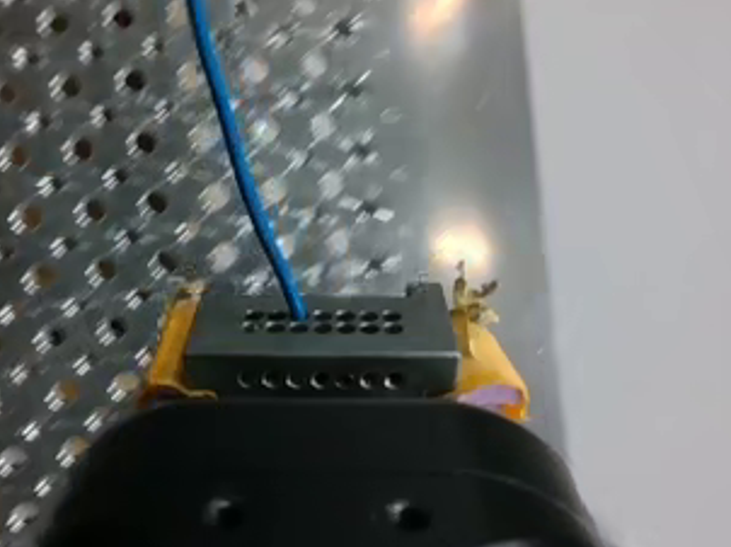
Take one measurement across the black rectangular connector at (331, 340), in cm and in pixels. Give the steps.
Physical size ~ 4.1 cm
Endpoints: (190, 340), (453, 340)
Apparent size = 453 - 190 = 263 px
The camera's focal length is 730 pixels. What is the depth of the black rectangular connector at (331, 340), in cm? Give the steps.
Distance from the camera = focal length * physical size / apparent size = 730 * 4.1 / 263 = 11.4 cm
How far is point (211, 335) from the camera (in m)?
0.113
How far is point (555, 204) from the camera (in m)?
0.278
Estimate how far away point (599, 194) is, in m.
0.282
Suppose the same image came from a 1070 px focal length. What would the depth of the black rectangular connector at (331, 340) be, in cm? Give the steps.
Distance from the camera = focal length * physical size / apparent size = 1070 * 4.1 / 263 = 16.7 cm
